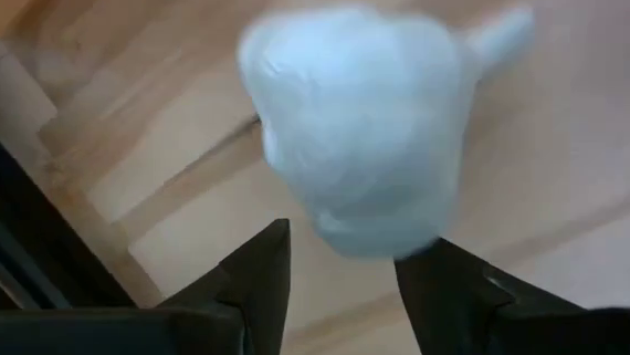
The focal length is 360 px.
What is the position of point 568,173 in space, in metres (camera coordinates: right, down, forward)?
(0.076, -0.001, 0.108)

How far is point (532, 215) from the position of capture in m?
0.114

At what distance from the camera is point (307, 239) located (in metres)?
0.131

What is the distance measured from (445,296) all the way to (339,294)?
0.223 feet

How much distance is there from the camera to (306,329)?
5.64 inches

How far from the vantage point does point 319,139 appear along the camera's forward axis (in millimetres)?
72

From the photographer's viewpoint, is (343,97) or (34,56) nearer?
(343,97)

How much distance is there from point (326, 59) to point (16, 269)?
0.141 metres

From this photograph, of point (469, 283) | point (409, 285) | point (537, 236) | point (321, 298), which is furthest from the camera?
point (321, 298)

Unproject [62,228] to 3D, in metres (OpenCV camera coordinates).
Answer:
(-0.103, 0.021, 0.143)

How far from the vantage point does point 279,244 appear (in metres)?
0.087

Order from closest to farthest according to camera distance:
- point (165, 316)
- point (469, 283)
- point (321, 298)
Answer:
point (165, 316) < point (469, 283) < point (321, 298)

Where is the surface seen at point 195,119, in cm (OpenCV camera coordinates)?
(-4.2, -2.0, 12.5)

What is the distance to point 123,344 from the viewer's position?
0.036m

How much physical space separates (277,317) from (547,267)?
0.091 meters

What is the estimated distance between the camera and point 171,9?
11.3 centimetres

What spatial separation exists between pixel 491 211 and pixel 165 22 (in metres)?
0.123

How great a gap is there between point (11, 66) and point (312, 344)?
0.514ft

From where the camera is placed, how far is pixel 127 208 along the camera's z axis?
0.464 ft

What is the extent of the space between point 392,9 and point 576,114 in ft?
0.199

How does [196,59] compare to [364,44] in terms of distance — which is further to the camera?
[196,59]

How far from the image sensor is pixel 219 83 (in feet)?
0.391
